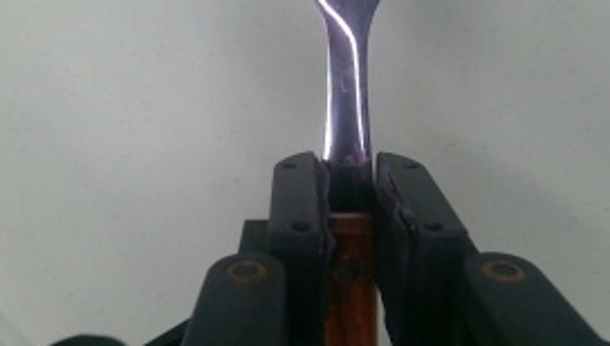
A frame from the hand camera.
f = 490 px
[request] Distance between the wooden-handled steel fork @ [346, 30] and pixel [108, 263] please
(in millimeters)
[reply] 117
[request] Is the wooden-handled steel fork @ [346, 30] at less than 50 mm from the camera? (yes/no)
[reply] No
[request] Find the depth of pixel [411, 295]. (in millimeters)
[reply] 76
